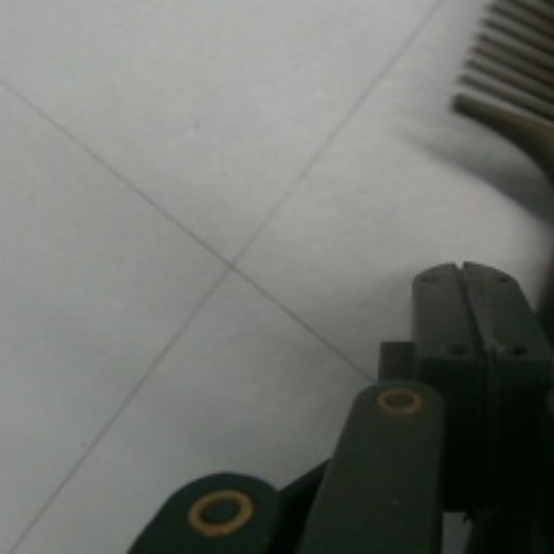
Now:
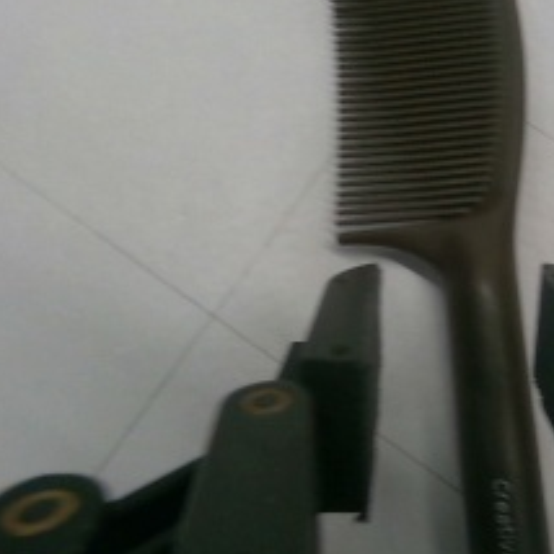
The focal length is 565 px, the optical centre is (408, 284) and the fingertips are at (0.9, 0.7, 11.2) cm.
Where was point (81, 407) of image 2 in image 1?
[71, 370]
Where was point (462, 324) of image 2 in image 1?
out of view
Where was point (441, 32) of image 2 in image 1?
out of view
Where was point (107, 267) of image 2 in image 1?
[100, 196]
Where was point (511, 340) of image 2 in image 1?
out of view
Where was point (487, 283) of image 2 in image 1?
out of view
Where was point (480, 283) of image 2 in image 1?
out of view
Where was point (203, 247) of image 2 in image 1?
[220, 174]
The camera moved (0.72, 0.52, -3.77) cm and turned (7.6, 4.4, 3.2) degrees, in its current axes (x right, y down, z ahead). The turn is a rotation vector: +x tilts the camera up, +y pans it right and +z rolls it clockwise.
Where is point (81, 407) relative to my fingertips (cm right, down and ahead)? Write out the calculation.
Match in image 1: (71, 370)
Lens distortion: small
With the camera's turn undone = (71, 370) rotated by (-7.6, -4.4, -3.2) degrees = (5, 477)
Shift in x = 5 - 81 = -76 px
Pixels from centre = 5 - 408 = -403 px
Depth = (focal length * move right - pixels from centre * move ahead) / shift = (565 * 0.72 - (-403) * (-3.77)) / (-76) = (406.8 - 1519.31) / (-76) = -1112.51 / (-76) = 14.6 cm
Right of the camera = (x - centre x) * depth / focal length = (81 - 408) * 14.6 / 565 = -8.4 cm
Down from the camera = (y - centre y) * depth / focal length = (407 - 284) * 14.6 / 565 = 3.2 cm
Offset = (right, down, depth) - fingertips = (-8.4, 3.2, 14.6) - (0.9, 0.7, 11.2) = (-9.3, 2.5, 3.4) cm
Between the fingers? no
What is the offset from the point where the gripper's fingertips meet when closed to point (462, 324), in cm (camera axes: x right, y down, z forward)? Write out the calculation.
Match in image 1: out of view, so can't triangulate
Estimated depth ~ 13.6 cm
Right of the camera = (x - centre x) * depth / focal length = (462 - 408) * 13.6 / 565 = 1.3 cm
Down from the camera = (y - centre y) * depth / focal length = (324 - 284) * 13.6 / 565 = 1.0 cm
Offset = (right, down, depth) - fingertips = (1.3, 1.0, 13.6) - (0.9, 0.7, 11.2) = (0.4, 0.3, 2.4) cm
Between the fingers? no
